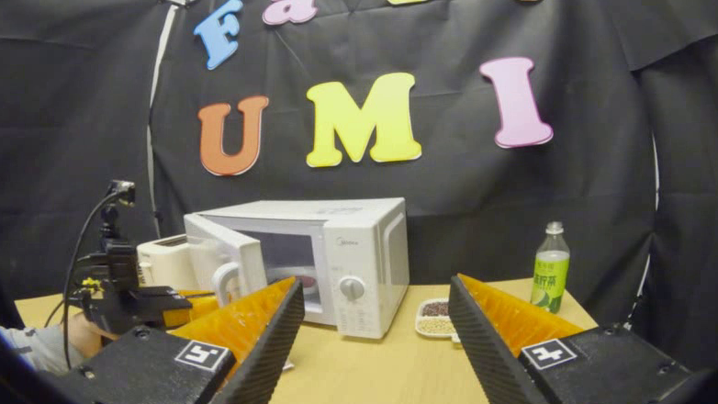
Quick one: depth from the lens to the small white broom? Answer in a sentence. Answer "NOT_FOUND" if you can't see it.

NOT_FOUND

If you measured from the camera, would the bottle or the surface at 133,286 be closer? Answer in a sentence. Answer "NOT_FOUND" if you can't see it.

Of the bottle and the surface at 133,286, the shallower in depth is the surface at 133,286.

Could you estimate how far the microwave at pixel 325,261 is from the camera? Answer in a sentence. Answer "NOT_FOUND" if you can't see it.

The estimated depth of the microwave at pixel 325,261 from the camera is 48.5 centimetres.

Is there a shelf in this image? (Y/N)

N.

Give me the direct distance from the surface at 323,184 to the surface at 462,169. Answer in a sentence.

The 3D distance between the surface at 323,184 and the surface at 462,169 comes to 40.9 centimetres.

